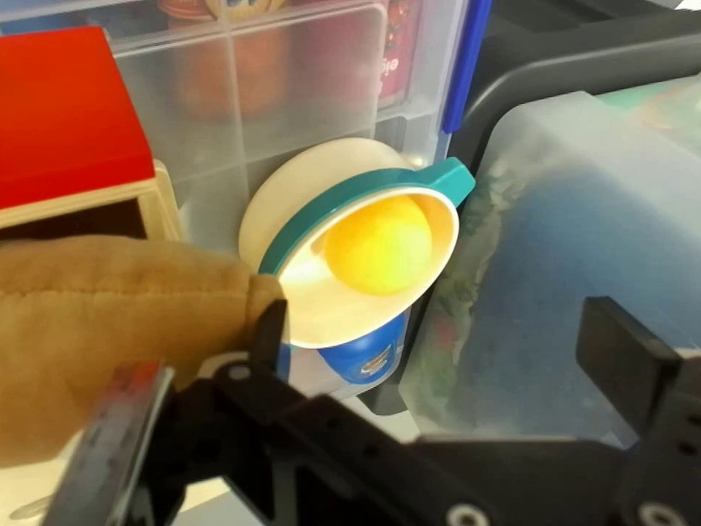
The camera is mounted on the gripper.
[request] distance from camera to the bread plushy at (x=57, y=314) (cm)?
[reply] 12.8 cm
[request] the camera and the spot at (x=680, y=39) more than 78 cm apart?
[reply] no
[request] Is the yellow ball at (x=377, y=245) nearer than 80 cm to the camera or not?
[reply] yes
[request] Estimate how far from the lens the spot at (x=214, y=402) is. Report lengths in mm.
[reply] 112 mm
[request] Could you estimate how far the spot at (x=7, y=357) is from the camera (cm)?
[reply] 12.7 cm
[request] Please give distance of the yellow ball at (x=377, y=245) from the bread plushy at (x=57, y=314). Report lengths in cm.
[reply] 21.1 cm
